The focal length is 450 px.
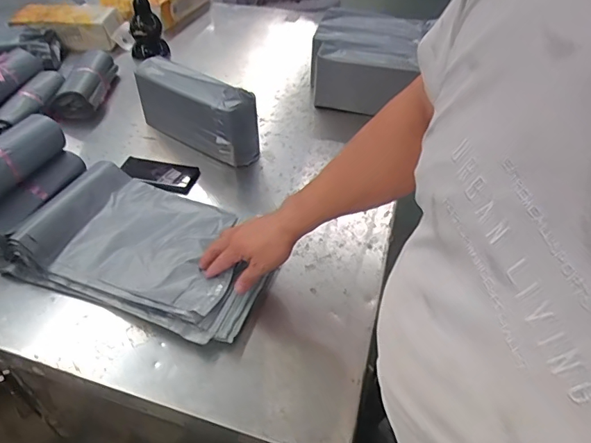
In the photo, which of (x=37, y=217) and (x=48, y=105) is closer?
(x=37, y=217)

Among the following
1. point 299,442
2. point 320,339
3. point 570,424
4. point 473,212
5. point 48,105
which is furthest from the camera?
point 48,105

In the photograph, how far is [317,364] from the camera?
0.633m

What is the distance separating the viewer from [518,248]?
0.812 ft

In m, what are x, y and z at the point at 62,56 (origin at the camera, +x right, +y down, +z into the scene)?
(-0.766, -0.541, 1.419)

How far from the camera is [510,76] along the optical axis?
0.255 meters

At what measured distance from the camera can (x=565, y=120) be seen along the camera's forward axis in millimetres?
221

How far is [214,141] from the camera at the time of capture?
35.47 inches

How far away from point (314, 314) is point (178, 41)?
115.3cm

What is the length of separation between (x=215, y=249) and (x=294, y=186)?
0.280 m

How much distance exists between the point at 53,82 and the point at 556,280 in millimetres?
1208

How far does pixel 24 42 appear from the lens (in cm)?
126.3

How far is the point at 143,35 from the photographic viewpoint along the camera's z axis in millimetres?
1159

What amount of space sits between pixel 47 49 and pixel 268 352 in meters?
1.194

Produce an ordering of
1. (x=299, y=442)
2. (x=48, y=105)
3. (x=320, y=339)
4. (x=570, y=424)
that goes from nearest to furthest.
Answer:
(x=570, y=424) < (x=299, y=442) < (x=320, y=339) < (x=48, y=105)

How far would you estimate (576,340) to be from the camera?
0.715ft

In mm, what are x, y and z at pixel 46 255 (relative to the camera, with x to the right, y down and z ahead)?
(-410, 57, 709)

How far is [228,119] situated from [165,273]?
0.333m

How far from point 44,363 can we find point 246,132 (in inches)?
21.50

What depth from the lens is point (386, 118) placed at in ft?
1.771

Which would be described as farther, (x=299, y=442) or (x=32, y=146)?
(x=32, y=146)

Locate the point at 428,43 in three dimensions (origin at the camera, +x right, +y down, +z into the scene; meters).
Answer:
(0.131, -0.176, 0.453)
